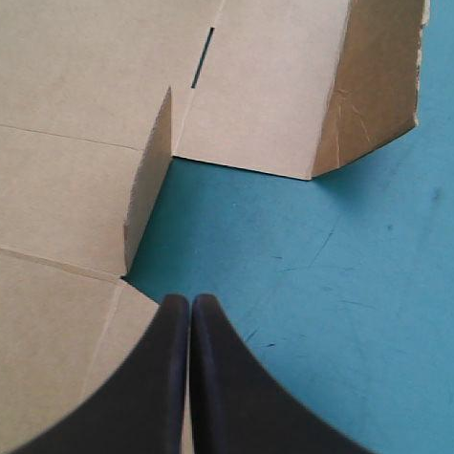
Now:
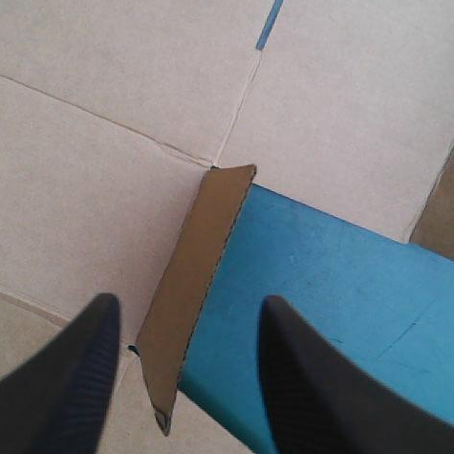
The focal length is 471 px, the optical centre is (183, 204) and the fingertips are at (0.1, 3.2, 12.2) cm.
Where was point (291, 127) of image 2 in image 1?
[219, 124]
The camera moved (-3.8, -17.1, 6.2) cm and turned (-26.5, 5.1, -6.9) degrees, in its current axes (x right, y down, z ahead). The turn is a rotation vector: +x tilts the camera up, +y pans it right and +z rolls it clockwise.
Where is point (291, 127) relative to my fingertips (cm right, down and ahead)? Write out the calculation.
Same point in image 1: (219, 124)
Lens distortion: small
Without the rotation = (219, 124) rotated by (26.5, -5.1, 6.9) degrees = (206, -135)
Parallax in y = -135 - 127 = -262 px
Pixels from centre = -135 - 204 = -339 px
Depth = (focal length · move down - pixels from centre · move ahead) / parallax = (471 · (-17.1) - (-339) · 6.2) / (-262) = (-8054.1 - (-2101.8)) / (-262) = -5952.3 / (-262) = 22.7 cm
Right of the camera = (x - centre x) · depth / focal length = (291 - 183) · 22.7 / 471 = 5.2 cm
Down from the camera = (y - centre y) · depth / focal length = (127 - 204) · 22.7 / 471 = -3.7 cm
Offset = (right, down, depth) - fingertips = (5.2, -3.7, 22.7) - (0.1, 3.2, 12.2) = (5.1, -6.9, 10.5) cm
Between the fingers? no
